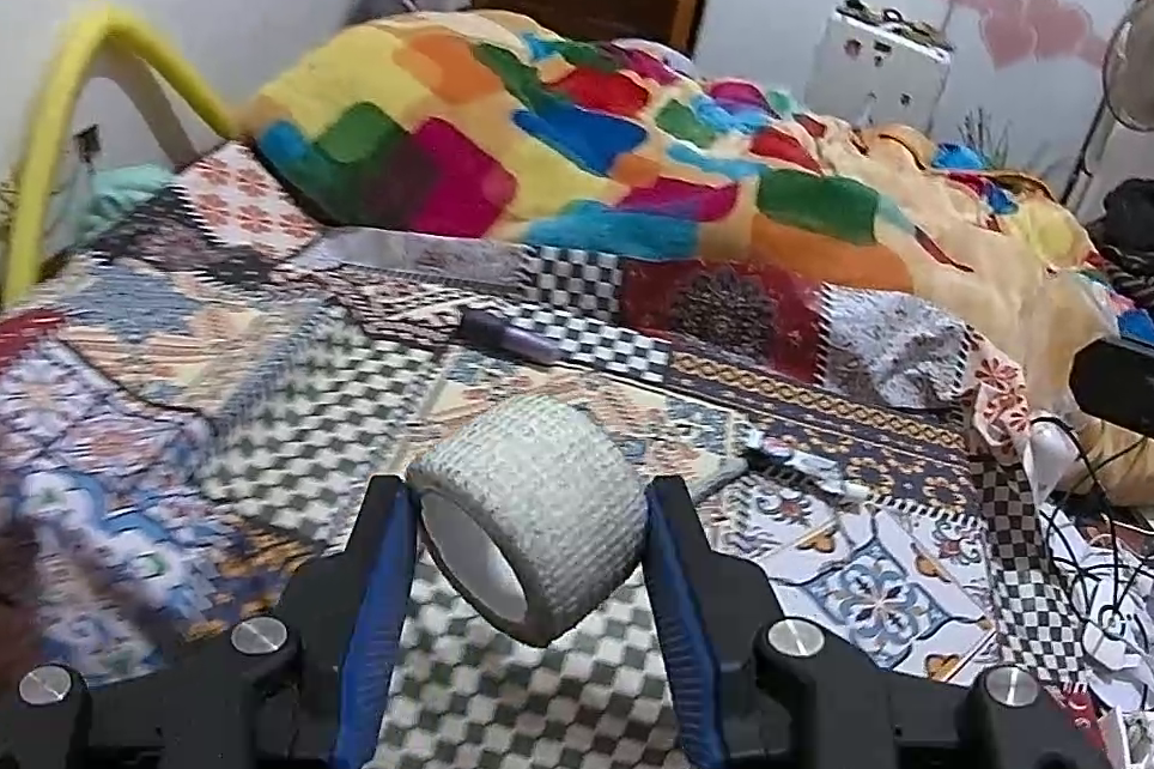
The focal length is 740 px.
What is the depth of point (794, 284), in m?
0.698
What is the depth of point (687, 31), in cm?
218.4
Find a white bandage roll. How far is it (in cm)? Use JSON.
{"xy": [532, 506], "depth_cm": 10.2}
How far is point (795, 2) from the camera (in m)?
2.037
